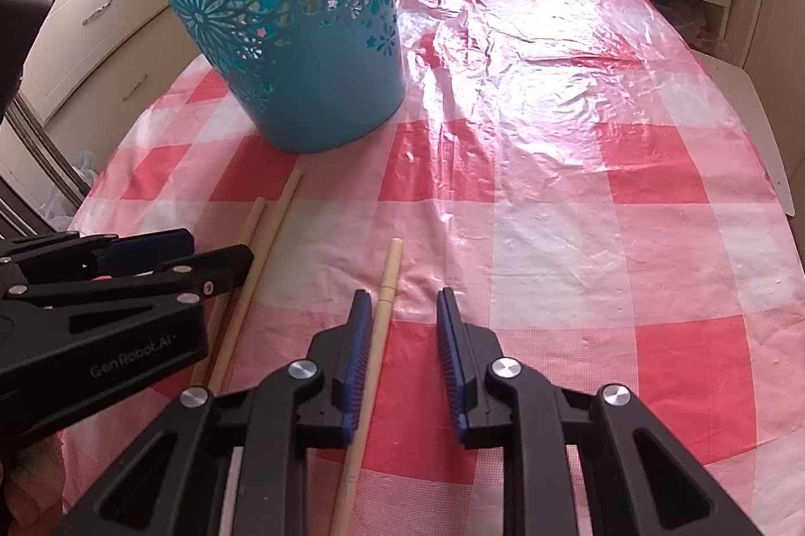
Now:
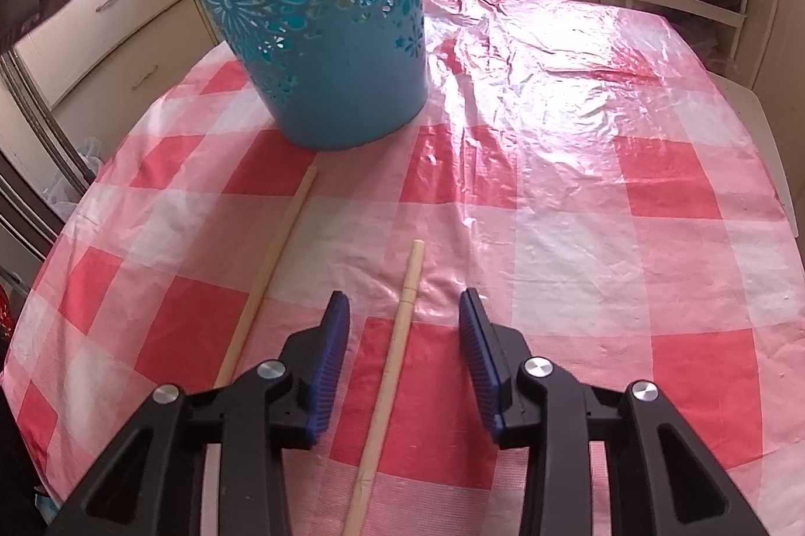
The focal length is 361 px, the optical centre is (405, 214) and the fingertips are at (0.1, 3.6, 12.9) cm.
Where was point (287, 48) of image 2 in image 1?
[260, 56]
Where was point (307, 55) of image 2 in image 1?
[279, 62]
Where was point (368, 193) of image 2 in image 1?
[348, 194]
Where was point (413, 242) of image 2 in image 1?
[390, 241]
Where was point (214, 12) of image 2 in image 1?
[187, 26]
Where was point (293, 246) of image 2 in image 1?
[278, 250]
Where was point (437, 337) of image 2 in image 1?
[416, 335]
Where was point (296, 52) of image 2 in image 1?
[268, 60]
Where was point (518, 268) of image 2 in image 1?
[497, 263]
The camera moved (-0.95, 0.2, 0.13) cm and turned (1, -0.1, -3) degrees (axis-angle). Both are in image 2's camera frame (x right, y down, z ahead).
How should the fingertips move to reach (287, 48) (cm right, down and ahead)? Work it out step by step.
Match in image 1: (260, 56)
Lens distortion: too large to triangulate
Estimated depth ≈ 14.4 cm
Right of the camera ≈ -5.3 cm
Down from the camera ≈ -7.5 cm
Offset = (right, down, depth) - fingertips = (-5.3, -7.5, 14.4) - (0.1, 3.6, 12.9) = (-5.4, -11.1, 1.5) cm
Between the fingers? no
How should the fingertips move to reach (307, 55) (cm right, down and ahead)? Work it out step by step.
Match in image 1: (279, 62)
Lens distortion: too large to triangulate
Estimated depth ≈ 14.8 cm
Right of the camera ≈ -4.5 cm
Down from the camera ≈ -7.2 cm
Offset = (right, down, depth) - fingertips = (-4.5, -7.2, 14.8) - (0.1, 3.6, 12.9) = (-4.6, -10.8, 1.9) cm
Between the fingers? no
